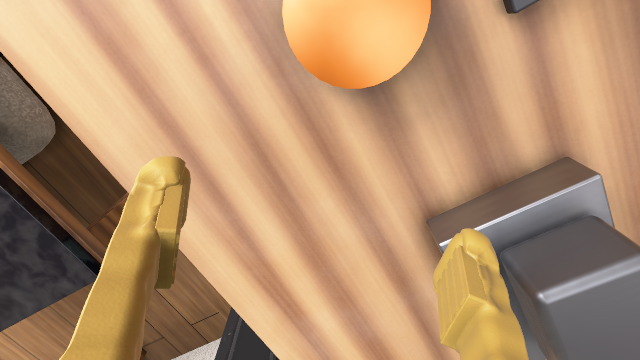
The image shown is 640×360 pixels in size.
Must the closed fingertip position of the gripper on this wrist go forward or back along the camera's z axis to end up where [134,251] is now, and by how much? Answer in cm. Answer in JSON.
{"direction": "back", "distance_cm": 5.2}

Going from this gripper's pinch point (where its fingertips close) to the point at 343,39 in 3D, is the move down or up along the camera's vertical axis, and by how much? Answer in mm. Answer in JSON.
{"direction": "up", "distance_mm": 85}

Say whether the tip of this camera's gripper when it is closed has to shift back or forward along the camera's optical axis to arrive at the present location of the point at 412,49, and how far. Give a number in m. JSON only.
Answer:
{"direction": "forward", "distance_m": 0.032}

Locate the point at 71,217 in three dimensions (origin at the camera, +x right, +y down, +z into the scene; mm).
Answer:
(-539, 81, 735)

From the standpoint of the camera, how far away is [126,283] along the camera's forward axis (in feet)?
0.242

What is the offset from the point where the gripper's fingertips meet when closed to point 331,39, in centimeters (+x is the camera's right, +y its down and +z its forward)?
(0.5, -8.5, 2.9)

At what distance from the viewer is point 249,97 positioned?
20.7cm

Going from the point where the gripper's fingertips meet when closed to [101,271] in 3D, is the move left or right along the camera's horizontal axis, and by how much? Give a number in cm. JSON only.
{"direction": "left", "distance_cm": 4.9}

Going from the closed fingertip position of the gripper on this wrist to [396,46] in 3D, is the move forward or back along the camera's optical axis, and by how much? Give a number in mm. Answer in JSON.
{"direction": "forward", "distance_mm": 31}

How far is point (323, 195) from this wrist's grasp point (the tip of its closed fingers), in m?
0.100

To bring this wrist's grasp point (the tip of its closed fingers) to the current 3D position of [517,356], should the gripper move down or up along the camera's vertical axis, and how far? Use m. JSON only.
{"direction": "down", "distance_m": 0.027}

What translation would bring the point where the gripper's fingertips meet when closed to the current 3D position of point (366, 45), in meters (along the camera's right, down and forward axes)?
(0.022, -0.083, 0.030)

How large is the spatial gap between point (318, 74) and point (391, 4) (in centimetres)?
4.6

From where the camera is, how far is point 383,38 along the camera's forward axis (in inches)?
6.44

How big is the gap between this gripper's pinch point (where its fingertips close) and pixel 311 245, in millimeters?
122

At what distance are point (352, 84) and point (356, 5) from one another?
1.42 inches

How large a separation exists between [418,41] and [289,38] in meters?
0.063

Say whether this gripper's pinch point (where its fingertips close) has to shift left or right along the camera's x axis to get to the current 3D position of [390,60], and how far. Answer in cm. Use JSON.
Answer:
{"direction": "right", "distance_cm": 3.5}

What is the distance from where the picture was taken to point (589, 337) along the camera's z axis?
0.185m

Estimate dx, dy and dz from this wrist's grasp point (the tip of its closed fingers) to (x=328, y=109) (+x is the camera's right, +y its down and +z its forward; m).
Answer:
(0.005, -0.061, 0.075)
